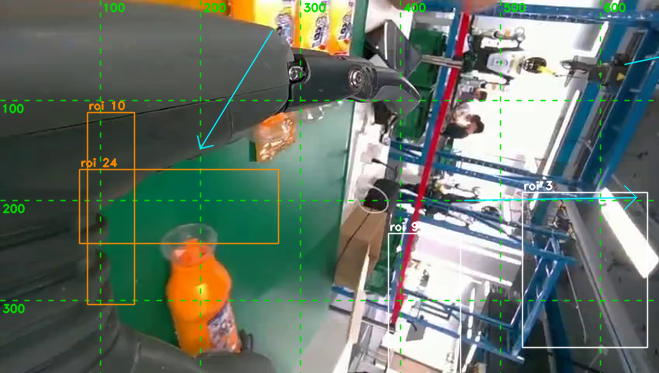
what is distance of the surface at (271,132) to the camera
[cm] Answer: 54.3
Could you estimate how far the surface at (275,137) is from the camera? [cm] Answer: 55.9
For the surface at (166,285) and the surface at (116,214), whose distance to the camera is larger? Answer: surface at (166,285)
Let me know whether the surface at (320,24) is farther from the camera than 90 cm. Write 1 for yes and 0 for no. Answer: 0
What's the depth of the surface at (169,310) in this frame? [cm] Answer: 42.6
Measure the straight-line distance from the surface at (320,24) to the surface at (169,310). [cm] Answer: 44.4
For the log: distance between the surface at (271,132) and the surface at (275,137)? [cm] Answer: 1.7
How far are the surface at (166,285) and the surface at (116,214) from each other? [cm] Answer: 12.9
